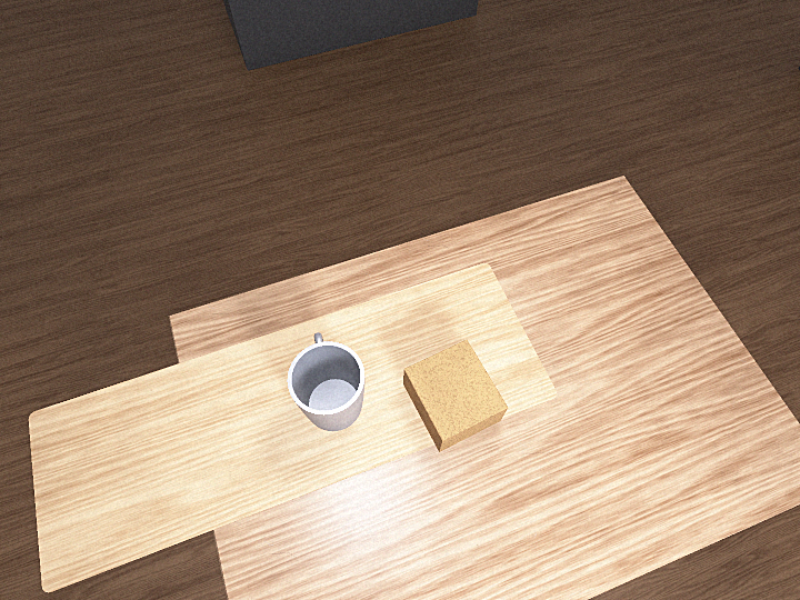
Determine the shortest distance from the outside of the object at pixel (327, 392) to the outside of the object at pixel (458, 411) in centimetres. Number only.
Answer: 5.1
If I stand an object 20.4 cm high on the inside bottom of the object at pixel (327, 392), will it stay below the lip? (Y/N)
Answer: N
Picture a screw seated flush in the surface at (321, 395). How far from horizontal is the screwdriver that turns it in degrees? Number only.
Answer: 90
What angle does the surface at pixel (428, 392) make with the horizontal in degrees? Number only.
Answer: 0
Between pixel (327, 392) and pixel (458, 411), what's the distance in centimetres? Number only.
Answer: 17.6
